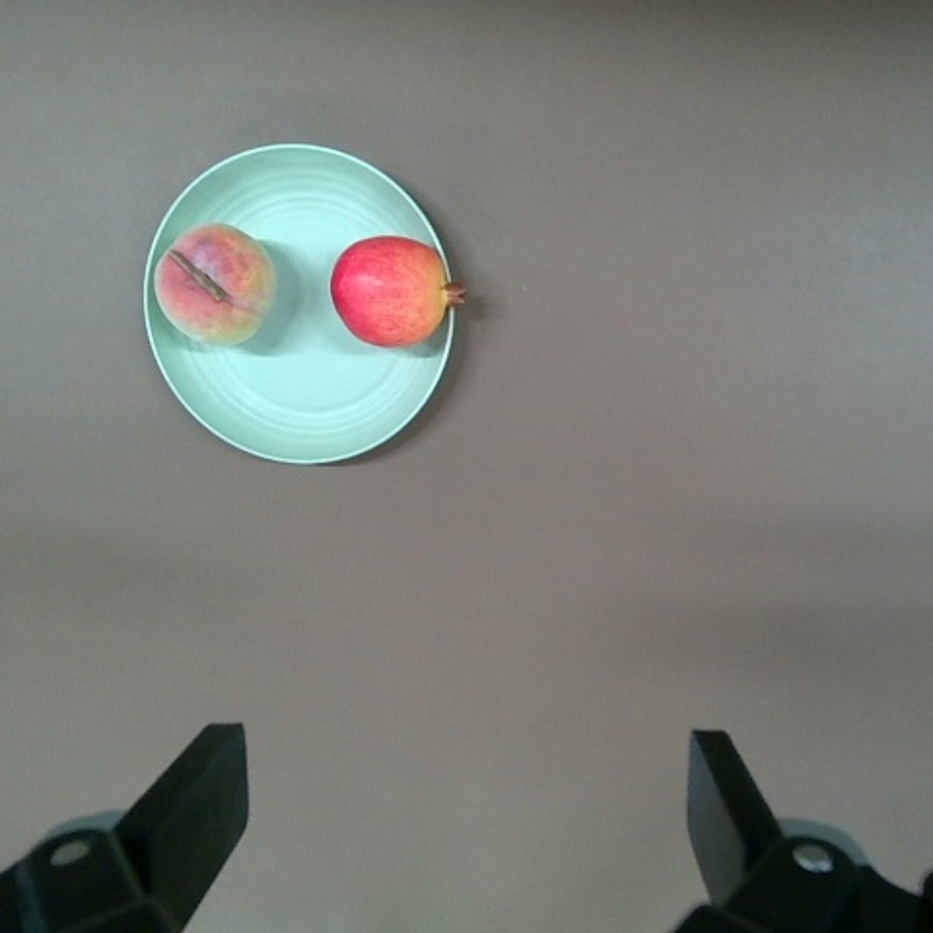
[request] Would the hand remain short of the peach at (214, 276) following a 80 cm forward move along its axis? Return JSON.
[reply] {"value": false}
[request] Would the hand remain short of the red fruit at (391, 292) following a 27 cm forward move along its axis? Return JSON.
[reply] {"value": true}
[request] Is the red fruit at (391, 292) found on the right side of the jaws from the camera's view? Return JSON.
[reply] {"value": false}
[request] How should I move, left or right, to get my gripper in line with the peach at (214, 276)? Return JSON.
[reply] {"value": "left"}
